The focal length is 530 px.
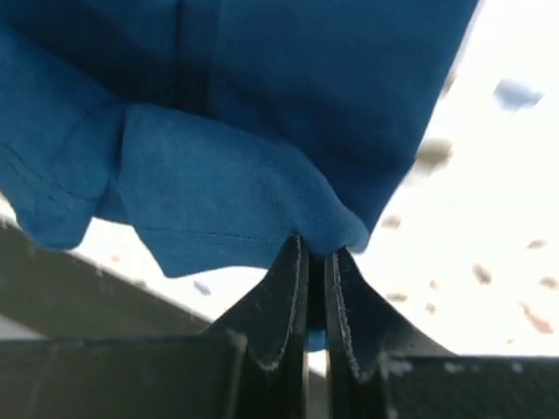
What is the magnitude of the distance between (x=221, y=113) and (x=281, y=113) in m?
0.026

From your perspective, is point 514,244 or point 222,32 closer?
point 222,32

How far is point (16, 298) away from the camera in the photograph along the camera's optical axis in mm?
391

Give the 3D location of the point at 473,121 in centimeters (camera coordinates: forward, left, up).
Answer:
(19.7, -7.5, 3.4)

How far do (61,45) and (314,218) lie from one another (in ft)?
0.484

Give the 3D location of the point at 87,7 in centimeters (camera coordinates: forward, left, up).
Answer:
(20.5, 7.5, 7.9)

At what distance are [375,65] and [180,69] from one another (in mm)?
78

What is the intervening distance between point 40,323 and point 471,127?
1.130 feet

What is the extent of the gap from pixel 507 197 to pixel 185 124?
5.62 inches

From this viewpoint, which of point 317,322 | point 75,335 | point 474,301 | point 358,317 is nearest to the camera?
point 358,317

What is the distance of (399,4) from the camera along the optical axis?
0.159 meters

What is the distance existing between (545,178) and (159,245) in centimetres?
15.0

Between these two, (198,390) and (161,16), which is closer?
(198,390)

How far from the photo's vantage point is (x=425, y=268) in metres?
0.254

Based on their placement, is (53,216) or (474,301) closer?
(53,216)

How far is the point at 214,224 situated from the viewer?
0.149 m

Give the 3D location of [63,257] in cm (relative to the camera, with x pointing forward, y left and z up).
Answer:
(34.4, 13.6, -3.0)

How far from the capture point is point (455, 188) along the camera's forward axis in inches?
8.60

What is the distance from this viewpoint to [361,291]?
0.099 metres

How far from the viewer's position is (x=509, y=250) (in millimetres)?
230

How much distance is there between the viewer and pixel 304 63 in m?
0.178

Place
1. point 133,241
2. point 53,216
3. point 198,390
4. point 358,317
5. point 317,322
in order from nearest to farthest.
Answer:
point 198,390, point 358,317, point 317,322, point 53,216, point 133,241

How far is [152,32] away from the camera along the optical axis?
20.0cm
